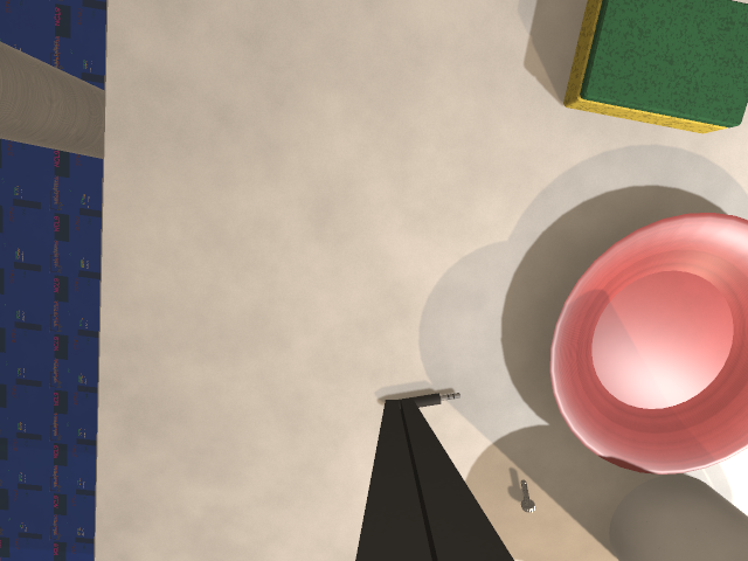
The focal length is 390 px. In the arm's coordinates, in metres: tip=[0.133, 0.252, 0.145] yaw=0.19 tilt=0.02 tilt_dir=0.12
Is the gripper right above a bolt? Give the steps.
Bolt: at (526, 501)
Going straight down, the gripper lands at: (376, 305)
Error right in the picture ≈ 0.108 m
Error up in the picture ≈ -0.143 m
Picture right, in the arm's axes = (cos(yaw), sin(yaw)) = (cos(0.19), sin(0.19)) = (0.982, 0.189)
Picture up, in the arm's axes = (-sin(yaw), cos(yaw)) = (-0.189, 0.982)
Move = error right * picture right + error up * picture up = 0.108 * (0.982, 0.189) + (-0.143) * (-0.189, 0.982) = (0.133, -0.120) m
Target = tip + move = (0.133, 0.252) + (0.133, -0.120) = (0.266, 0.132) m
Distance to move = sqrt(0.133^2 + (-0.120)^2) = 0.179 m
Lined up (within 0.02 m)? 0.179 >= 0.02, so no
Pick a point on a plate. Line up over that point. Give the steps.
Plate: at (659, 347)
Going straight down, the gripper lands at: (376, 305)
Error right in the picture ≈ 0.191 m
Error up in the picture ≈ -0.029 m
Picture right, in the arm's axes = (cos(yaw), sin(yaw)) = (cos(0.19), sin(0.19)) = (0.982, 0.189)
Picture up, in the arm's axes = (-sin(yaw), cos(yaw)) = (-0.189, 0.982)
Move = error right * picture right + error up * picture up = 0.191 * (0.982, 0.189) + (-0.029) * (-0.189, 0.982) = (0.193, 0.008) m
Target = tip + move = (0.133, 0.252) + (0.193, 0.008) = (0.326, 0.260) m
Distance to move = sqrt(0.193^2 + 0.008^2) = 0.193 m
Lined up before the move (within 0.02 m)? 0.193 >= 0.02, so no
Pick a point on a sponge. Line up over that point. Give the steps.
Sponge: at (663, 62)
Going straight down, the gripper lands at: (376, 305)
Error right in the picture ≈ 0.153 m
Error up in the picture ≈ 0.142 m
Picture right, in the arm's axes = (cos(yaw), sin(yaw)) = (cos(0.19), sin(0.19)) = (0.982, 0.189)
Picture up, in the arm's axes = (-sin(yaw), cos(yaw)) = (-0.189, 0.982)
Move = error right * picture right + error up * picture up = 0.153 * (0.982, 0.189) + 0.142 * (-0.189, 0.982) = (0.123, 0.168) m
Target = tip + move = (0.133, 0.252) + (0.123, 0.168) = (0.256, 0.420) m
Distance to move = sqrt(0.123^2 + 0.168^2) = 0.208 m
Lined up before the move (within 0.02 m)? 0.208 >= 0.02, so no
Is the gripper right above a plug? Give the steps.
Plug: at (431, 399)
Going straight down, the gripper lands at: (376, 305)
Error right in the picture ≈ 0.037 m
Error up in the picture ≈ -0.062 m
Picture right, in the arm's axes = (cos(yaw), sin(yaw)) = (cos(0.19), sin(0.19)) = (0.982, 0.189)
Picture up, in the arm's axes = (-sin(yaw), cos(yaw)) = (-0.189, 0.982)
Move = error right * picture right + error up * picture up = 0.037 * (0.982, 0.189) + (-0.062) * (-0.189, 0.982) = (0.048, -0.054) m
Target = tip + move = (0.133, 0.252) + (0.048, -0.054) = (0.181, 0.198) m
Distance to move = sqrt(0.048^2 + (-0.054)^2) = 0.072 m
Lined up (within 0.02 m)? 0.072 >= 0.02, so no
